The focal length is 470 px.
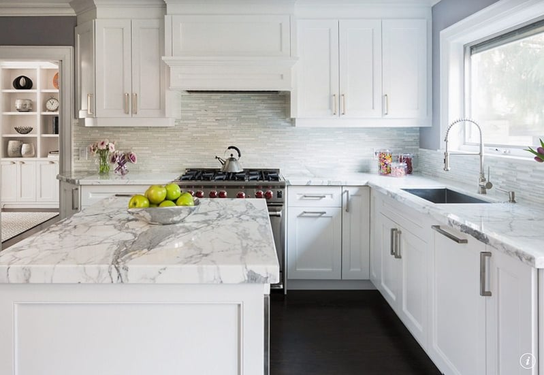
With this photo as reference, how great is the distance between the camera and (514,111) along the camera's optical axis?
298 centimetres

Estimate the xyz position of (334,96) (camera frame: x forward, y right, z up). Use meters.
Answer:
(3.96, 0.53, 0.77)

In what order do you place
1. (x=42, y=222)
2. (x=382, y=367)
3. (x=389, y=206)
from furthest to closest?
(x=42, y=222), (x=389, y=206), (x=382, y=367)

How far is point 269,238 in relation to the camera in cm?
156

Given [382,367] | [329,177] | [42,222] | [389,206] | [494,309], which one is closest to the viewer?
[494,309]

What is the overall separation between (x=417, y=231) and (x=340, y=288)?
1435mm

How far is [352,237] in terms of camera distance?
3787 mm

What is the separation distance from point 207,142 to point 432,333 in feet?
8.79

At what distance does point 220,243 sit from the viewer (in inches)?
58.3

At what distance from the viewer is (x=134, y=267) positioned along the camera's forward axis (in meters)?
1.23

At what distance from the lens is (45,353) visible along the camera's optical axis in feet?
4.25

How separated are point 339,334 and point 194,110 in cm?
241

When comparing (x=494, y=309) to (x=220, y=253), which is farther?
(x=494, y=309)

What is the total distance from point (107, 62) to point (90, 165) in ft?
3.25

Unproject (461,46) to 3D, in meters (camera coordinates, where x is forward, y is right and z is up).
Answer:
(3.66, 1.48, 1.10)

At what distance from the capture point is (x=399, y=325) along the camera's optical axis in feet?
10.3

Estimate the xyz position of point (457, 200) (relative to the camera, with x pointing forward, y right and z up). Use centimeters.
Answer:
(306, 121, -8)

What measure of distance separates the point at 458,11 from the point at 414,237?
1839 mm

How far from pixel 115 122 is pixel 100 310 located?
298 cm

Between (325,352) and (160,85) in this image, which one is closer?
(325,352)

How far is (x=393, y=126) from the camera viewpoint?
4039mm

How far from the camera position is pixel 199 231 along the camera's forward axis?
1674mm

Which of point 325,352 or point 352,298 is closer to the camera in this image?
point 325,352
